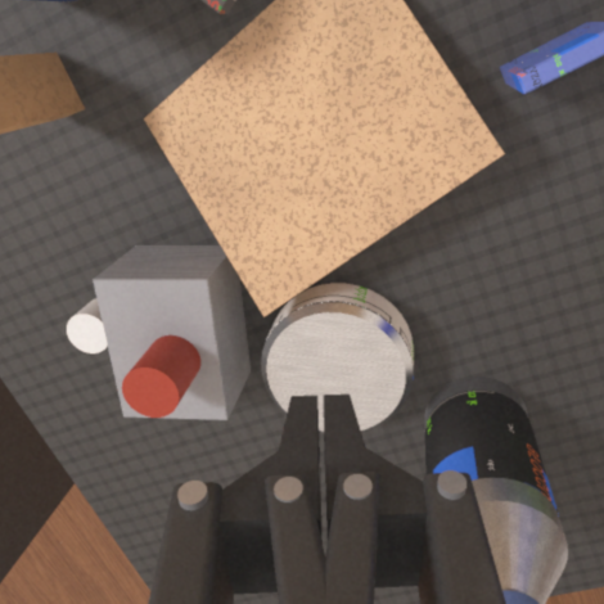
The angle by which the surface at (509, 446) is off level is 90°.
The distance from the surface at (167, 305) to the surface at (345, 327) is 4 in.
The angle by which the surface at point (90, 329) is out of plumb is 90°.
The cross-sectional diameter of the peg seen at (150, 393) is 1 in.
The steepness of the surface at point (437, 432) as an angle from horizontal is 90°.
